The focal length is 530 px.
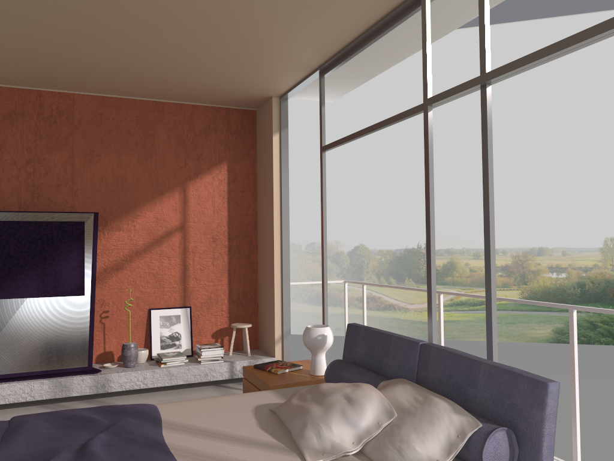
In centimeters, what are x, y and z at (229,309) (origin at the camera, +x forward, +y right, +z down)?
(623, -90, 92)

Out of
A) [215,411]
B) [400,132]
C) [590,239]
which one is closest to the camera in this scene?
[215,411]

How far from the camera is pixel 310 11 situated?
380cm

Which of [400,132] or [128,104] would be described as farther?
[400,132]

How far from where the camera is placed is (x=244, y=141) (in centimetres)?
638

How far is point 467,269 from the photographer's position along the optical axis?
21466 millimetres

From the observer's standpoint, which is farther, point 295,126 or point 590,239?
point 295,126

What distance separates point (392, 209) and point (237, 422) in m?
20.1

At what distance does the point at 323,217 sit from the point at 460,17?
205cm

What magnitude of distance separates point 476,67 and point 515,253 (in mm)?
7640

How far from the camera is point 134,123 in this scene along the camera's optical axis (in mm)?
5882

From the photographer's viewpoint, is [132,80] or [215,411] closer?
[215,411]

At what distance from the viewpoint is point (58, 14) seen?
3810 mm

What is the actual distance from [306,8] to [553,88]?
65.4 ft

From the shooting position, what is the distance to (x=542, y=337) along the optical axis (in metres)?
20.6

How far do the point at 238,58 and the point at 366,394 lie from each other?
3.33 metres

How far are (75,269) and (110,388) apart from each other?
47.7 inches

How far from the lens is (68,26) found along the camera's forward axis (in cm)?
402

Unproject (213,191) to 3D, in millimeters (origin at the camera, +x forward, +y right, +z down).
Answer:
(6203, -1095, -458)

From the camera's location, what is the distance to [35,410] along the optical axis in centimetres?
490

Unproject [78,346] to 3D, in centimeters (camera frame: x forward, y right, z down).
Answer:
(515, -221, 112)

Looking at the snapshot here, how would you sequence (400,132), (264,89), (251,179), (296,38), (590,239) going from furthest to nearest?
(400,132)
(590,239)
(251,179)
(264,89)
(296,38)

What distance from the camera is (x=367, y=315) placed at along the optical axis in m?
22.6
